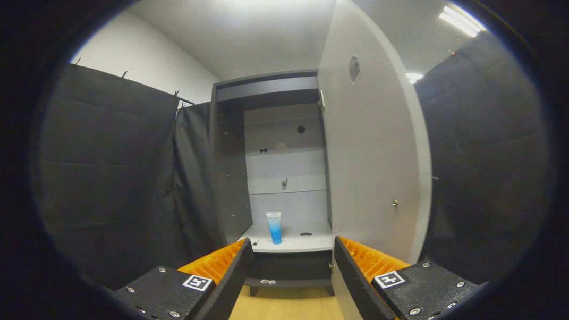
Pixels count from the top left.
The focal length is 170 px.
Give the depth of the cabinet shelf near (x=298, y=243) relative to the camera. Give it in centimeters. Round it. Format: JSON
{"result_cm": 51}
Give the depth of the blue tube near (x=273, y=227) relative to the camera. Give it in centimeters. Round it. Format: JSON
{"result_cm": 52}
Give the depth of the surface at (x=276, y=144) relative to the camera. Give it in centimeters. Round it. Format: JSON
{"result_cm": 77}
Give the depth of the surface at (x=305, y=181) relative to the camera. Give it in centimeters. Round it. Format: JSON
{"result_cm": 74}
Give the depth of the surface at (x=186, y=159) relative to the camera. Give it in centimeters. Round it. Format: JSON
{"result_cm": 105}
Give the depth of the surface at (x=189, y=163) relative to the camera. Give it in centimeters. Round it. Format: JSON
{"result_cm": 104}
